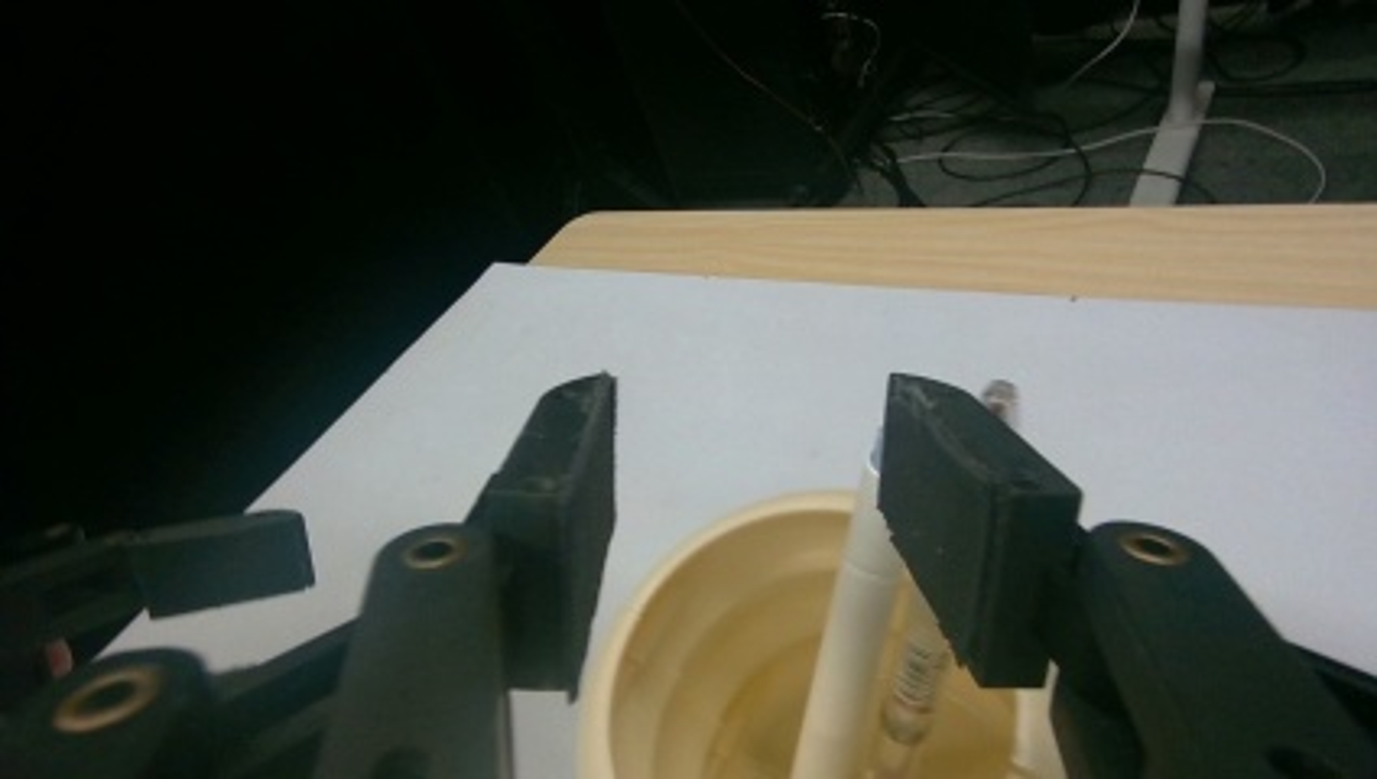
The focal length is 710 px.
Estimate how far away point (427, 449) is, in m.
0.40
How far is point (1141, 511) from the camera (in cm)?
23.2
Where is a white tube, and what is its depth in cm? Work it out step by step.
Location: (839, 718)
Edges: (828, 610), (888, 623)
Size in pixels = √((888 − 828)² + (623 − 610)²) = 61 px
Physical size ≈ 1.2 cm
Distance = focal length × physical size / size in pixels = 710 × 1.2 / 61 = 14.0 cm
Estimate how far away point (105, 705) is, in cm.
4.8
